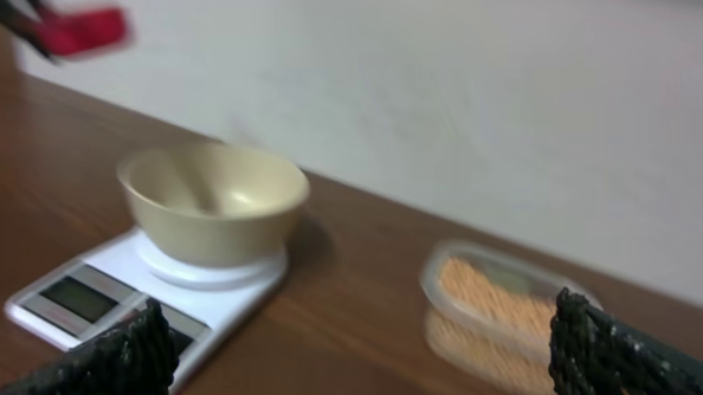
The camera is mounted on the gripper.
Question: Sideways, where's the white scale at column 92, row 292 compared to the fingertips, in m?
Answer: left by 0.217 metres

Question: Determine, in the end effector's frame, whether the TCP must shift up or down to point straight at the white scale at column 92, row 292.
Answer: down

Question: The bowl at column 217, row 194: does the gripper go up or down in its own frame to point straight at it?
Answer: down

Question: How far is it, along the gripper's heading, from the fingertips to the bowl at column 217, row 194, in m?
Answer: approx. 0.324 metres

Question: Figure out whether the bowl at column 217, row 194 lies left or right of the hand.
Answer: left

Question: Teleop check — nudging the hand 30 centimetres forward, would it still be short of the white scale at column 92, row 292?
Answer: nope

